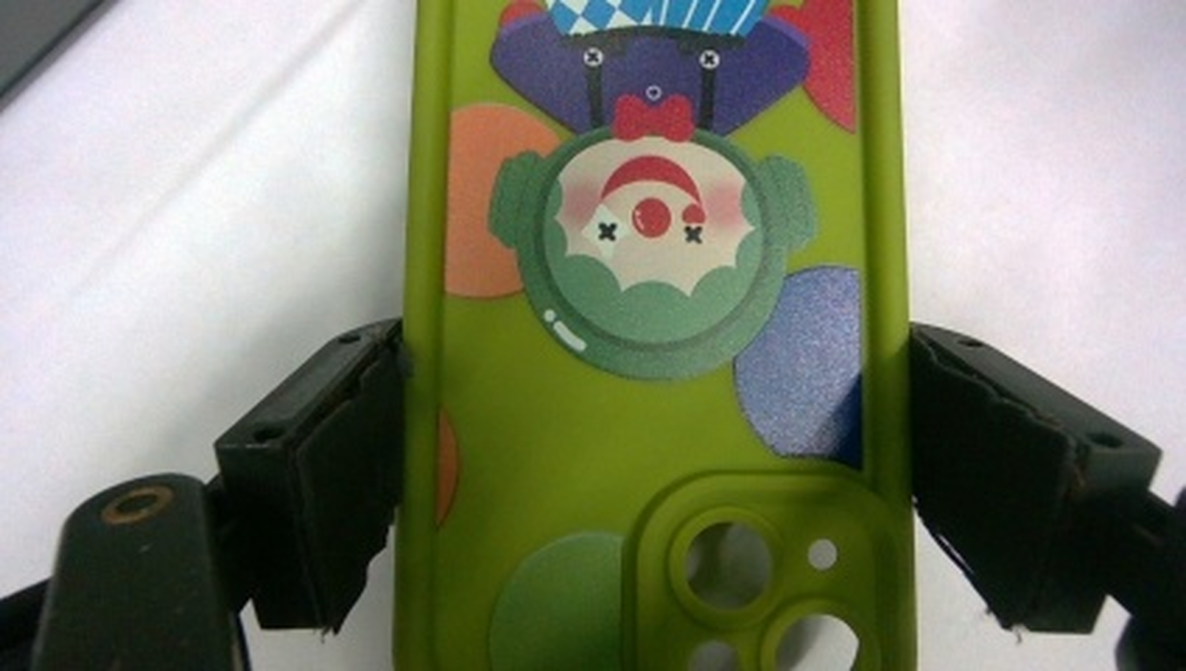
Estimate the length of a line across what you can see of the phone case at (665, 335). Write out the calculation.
Real span ≈ 6.9 cm
Opposite edges: (406, 335), (904, 335)
Span in pixels = 904 − 406 = 498 px
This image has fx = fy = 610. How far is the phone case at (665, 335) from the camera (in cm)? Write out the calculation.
Depth = focal length × real span / span in pixels = 610 × 6.9 / 498 = 8.5 cm
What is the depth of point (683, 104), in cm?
8.7
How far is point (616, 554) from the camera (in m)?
0.081
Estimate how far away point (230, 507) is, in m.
0.062
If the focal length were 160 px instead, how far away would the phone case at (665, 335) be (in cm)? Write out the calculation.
Depth = focal length × real span / span in pixels = 160 × 6.9 / 498 = 2.2 cm
